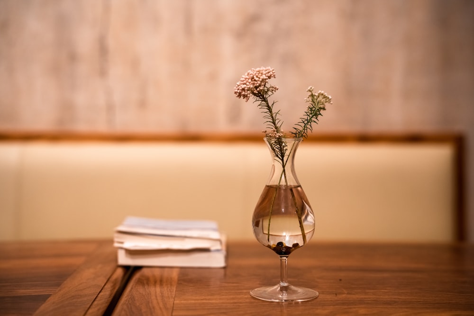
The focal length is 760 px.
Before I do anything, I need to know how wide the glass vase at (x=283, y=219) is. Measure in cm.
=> About 6.7 centimeters, judging by the image.
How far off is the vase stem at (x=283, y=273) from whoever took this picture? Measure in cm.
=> Roughly 85.7 centimeters from the viewpoint.
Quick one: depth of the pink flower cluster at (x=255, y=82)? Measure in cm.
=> Maybe 80.8 centimeters.
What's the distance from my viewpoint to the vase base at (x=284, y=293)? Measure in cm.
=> Estimated at 83.8 centimeters.
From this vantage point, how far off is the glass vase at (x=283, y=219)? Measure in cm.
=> Estimated at 82.6 centimeters.
